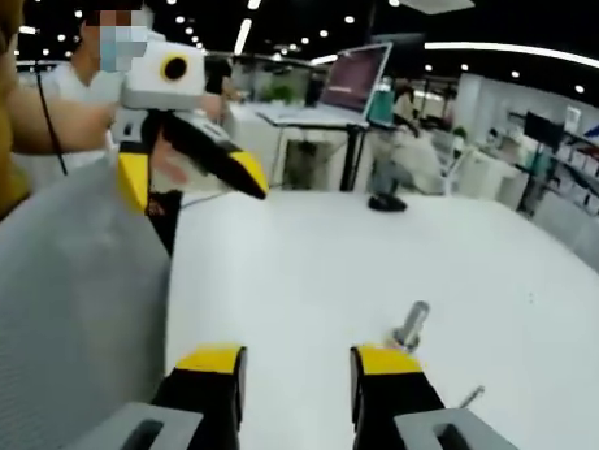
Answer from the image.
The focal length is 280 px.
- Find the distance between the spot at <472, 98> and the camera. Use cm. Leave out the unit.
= 354.7
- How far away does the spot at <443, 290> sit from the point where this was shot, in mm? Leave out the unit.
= 385
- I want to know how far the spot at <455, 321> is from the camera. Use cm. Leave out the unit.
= 32.1
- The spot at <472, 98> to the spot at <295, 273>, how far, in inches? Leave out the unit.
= 188.4
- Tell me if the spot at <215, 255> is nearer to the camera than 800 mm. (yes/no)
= Yes.
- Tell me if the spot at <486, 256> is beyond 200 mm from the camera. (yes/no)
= Yes.
